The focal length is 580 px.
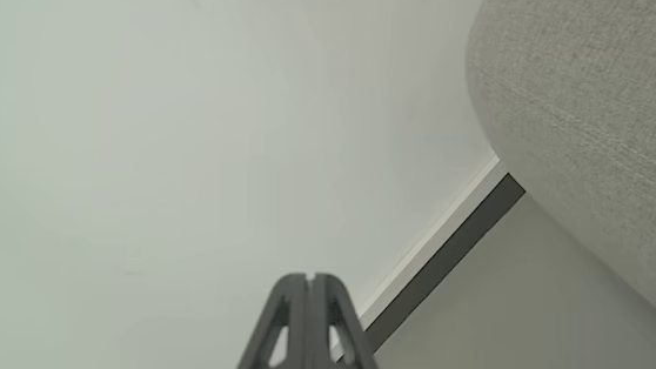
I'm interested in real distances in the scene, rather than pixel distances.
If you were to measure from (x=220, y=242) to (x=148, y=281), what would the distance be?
11.0cm

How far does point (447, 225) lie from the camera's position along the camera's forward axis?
775mm

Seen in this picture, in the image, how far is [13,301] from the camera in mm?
712

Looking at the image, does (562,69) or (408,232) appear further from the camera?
(408,232)

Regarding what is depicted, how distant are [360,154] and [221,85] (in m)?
0.19

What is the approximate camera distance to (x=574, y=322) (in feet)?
2.02

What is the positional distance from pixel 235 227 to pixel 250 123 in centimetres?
13.7

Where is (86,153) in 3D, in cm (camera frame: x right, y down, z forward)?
(-27.7, -3.5, 65.5)

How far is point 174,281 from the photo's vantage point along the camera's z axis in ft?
2.44

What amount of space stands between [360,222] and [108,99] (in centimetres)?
34.0

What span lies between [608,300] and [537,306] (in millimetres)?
87

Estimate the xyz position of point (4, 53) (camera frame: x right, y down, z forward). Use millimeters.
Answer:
(-335, -135, 599)

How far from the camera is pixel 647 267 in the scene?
0.882ft

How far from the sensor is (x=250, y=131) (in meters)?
0.68

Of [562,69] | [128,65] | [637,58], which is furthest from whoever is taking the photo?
[128,65]

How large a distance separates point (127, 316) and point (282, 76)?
38.0 cm

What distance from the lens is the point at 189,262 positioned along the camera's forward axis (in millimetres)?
736

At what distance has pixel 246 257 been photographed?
0.75 metres

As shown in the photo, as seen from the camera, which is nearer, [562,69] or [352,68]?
[562,69]

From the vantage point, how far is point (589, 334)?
593 millimetres

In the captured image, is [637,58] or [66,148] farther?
[66,148]

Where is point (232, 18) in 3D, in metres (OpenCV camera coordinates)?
(-0.102, -0.174, 0.627)

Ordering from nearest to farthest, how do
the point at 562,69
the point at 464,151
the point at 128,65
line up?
the point at 562,69, the point at 128,65, the point at 464,151
